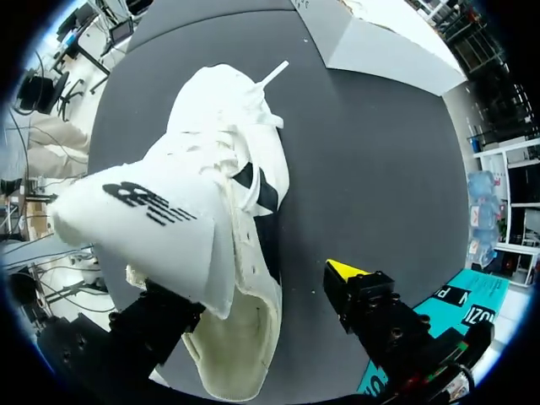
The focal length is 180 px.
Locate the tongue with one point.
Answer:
(153, 227)

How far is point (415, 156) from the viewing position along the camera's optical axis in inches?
7.57

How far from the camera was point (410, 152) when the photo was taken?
192mm

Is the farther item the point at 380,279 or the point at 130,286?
the point at 130,286

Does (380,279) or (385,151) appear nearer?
(380,279)

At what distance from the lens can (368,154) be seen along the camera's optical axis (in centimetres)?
18.8

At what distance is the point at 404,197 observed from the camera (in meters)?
0.19

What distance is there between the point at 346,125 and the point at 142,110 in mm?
273

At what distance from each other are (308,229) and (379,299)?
12.3 cm

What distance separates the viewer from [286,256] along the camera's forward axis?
0.594 ft

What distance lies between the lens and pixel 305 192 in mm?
183

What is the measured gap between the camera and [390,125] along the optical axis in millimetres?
192

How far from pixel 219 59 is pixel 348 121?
19.3 centimetres

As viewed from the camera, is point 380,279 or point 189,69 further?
point 189,69

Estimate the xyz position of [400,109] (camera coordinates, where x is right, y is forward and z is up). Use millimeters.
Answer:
(196, 194, 137)

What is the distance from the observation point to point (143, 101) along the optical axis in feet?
0.58

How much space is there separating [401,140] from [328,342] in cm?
29.9

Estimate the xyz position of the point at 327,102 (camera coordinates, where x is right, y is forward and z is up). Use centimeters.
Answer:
(6.9, 18.8, 11.8)
